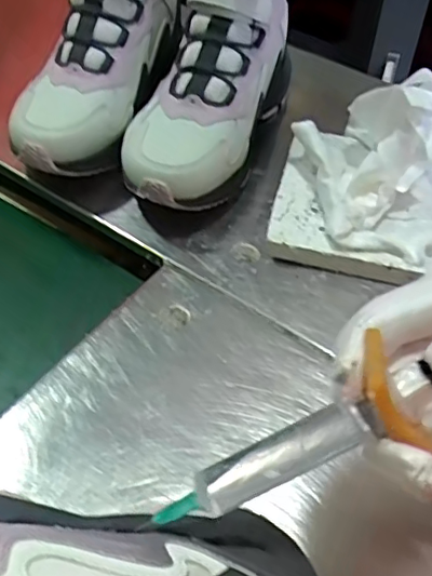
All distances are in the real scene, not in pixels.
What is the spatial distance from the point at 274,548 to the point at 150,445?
0.11m

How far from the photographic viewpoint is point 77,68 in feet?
1.46

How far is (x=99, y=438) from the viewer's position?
0.34 m

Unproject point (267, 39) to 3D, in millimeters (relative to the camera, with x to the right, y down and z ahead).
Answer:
(36, -175, 441)

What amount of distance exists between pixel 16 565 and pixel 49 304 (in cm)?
25.7

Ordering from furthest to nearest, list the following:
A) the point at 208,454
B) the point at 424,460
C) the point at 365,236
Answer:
the point at 365,236 > the point at 208,454 > the point at 424,460

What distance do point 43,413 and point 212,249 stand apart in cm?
15.8

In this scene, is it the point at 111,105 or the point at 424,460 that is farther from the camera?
the point at 111,105

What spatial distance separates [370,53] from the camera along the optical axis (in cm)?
169.1

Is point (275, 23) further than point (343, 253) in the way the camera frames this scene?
Yes

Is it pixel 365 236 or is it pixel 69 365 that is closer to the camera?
pixel 69 365

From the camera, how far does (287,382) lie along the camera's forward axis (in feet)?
1.20

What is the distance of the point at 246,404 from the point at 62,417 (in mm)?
102

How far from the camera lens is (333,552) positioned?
306 mm

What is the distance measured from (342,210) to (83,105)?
19.4 centimetres

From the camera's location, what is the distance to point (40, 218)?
0.50 m

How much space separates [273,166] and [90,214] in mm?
159

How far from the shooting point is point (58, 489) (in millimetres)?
318

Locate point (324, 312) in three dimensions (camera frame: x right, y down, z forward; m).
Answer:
(0.068, 0.016, 0.397)

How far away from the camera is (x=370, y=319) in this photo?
21.5cm

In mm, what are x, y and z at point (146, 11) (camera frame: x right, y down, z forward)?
(-52, -205, 463)

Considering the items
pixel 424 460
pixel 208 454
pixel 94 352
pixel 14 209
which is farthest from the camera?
pixel 14 209

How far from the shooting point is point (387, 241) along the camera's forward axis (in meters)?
0.41
